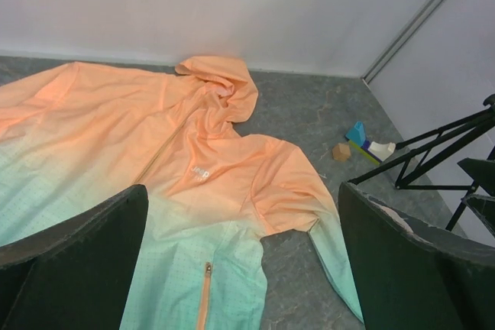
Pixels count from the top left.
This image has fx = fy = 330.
- Sideways move to line up with the pocket zipper at (204, 299), please.
- It comes to 5.9cm to the left.
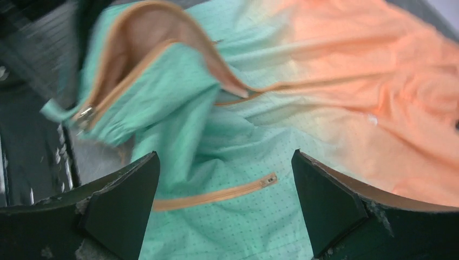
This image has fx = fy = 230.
- Sideways move to line up with the apparent metal slider at (84, 115), please.
- It comes to 11.3cm to the left.
